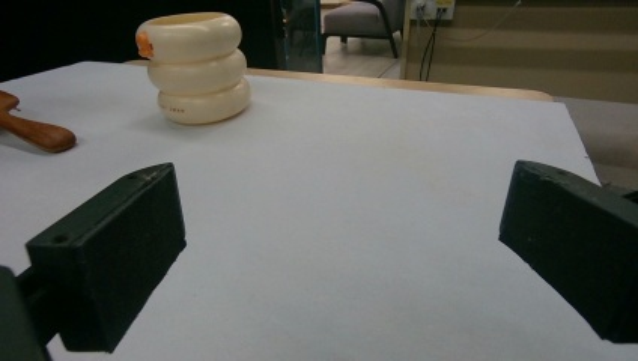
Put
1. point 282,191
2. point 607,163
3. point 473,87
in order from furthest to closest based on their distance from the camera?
1. point 607,163
2. point 473,87
3. point 282,191

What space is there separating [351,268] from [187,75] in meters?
0.25

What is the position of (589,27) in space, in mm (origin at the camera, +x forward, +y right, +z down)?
(1154, 961, -541)

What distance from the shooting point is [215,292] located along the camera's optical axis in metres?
0.17

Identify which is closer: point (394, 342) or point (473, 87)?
point (394, 342)

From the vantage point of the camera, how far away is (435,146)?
28.8cm

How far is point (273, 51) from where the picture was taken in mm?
1565

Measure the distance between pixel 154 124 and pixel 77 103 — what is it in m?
0.16

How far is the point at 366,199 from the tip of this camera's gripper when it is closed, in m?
0.12

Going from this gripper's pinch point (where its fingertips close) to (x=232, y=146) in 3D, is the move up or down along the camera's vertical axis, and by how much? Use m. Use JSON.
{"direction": "up", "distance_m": 0.038}

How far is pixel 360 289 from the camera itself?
168 mm

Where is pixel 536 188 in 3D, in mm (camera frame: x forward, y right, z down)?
(81, 54, 2)

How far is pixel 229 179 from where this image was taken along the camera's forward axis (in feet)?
0.86

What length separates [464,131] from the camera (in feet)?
1.01

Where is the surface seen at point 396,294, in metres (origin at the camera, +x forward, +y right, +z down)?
(0.163, 0.039, 0.057)

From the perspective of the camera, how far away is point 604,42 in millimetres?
1153

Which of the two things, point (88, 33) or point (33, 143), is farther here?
point (88, 33)

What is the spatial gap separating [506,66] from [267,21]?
1.05m

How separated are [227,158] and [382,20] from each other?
3.33 m

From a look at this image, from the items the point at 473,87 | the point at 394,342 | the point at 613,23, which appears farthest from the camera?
the point at 613,23

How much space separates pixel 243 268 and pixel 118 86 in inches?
17.58

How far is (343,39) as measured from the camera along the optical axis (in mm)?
4047

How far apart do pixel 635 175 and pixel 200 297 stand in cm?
183.5

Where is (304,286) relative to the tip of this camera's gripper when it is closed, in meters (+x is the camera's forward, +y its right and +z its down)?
(0.058, -0.016, 0.049)

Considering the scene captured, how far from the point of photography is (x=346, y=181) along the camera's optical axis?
0.25 meters

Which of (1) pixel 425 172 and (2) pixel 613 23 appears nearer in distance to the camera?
(1) pixel 425 172

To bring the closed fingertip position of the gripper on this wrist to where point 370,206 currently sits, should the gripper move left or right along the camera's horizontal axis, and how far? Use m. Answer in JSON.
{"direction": "right", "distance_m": 0.027}
